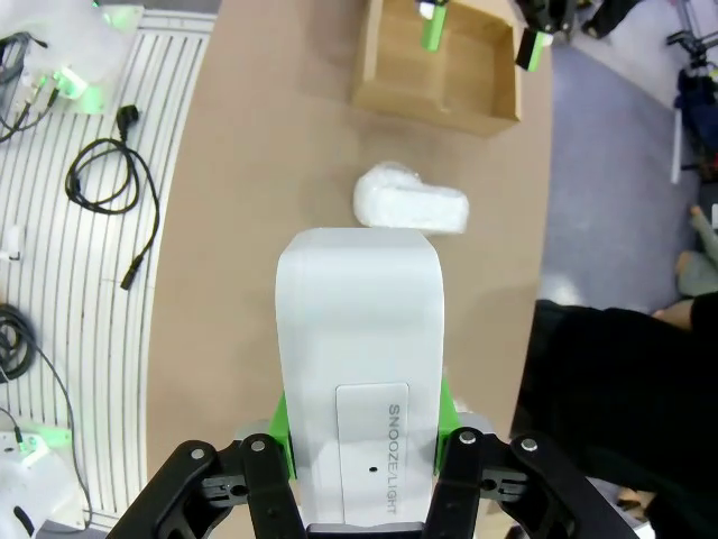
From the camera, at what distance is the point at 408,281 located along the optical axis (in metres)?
0.117

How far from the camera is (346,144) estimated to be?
22.60 inches

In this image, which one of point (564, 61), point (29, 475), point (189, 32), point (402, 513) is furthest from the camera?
point (564, 61)

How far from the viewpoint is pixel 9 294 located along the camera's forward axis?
56.7cm

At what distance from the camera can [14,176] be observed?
557mm

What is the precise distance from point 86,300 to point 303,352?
26.56 inches

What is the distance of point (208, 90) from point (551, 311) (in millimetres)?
844

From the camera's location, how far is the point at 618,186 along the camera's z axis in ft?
6.178

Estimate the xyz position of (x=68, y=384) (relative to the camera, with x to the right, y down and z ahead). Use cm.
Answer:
(-53.5, 19.6, 60.5)

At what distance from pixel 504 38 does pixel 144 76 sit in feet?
2.080

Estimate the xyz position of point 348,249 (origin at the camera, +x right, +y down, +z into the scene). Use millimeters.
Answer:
(-3, -8, 121)

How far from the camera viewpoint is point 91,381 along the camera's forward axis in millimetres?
616

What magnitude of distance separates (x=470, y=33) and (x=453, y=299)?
1.480 ft

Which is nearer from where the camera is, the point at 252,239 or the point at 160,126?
the point at 252,239

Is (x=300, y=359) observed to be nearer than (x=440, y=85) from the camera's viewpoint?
Yes

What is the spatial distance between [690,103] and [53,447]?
137.65 inches

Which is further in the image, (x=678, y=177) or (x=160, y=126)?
(x=678, y=177)

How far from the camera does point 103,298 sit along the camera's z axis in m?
0.618

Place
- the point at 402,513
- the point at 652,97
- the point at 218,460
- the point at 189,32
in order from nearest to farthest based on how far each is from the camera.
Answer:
the point at 218,460 < the point at 402,513 < the point at 189,32 < the point at 652,97

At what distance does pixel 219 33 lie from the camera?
52.0 cm

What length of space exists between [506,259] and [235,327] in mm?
435

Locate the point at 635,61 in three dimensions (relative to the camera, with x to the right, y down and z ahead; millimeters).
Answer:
(1771, -1388, 1924)

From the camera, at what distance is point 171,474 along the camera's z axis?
103mm
